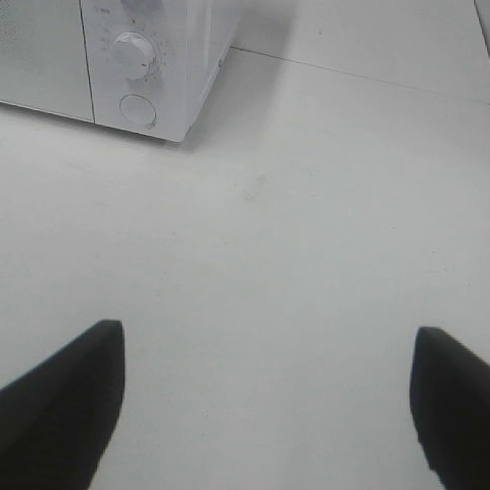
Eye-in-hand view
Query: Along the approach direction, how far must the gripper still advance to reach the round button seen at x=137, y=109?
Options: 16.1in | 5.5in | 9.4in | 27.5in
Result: 16.1in
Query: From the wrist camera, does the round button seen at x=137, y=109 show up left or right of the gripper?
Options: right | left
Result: left
